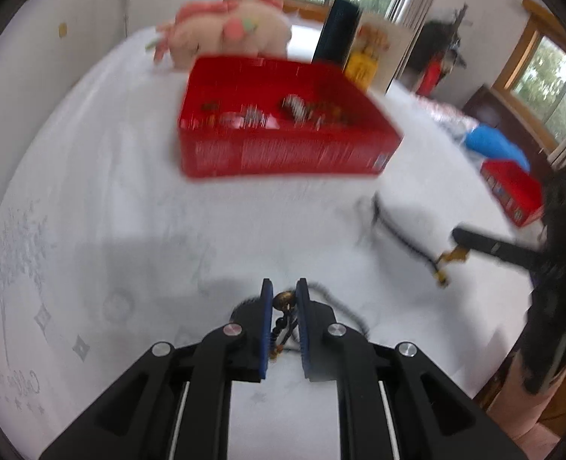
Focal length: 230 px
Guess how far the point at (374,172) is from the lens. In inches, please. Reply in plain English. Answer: It's 10.9 inches away.
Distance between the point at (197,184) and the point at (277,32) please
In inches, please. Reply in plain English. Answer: Close to 16.2 inches.
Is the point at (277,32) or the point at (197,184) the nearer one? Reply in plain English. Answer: The closer one is the point at (197,184).
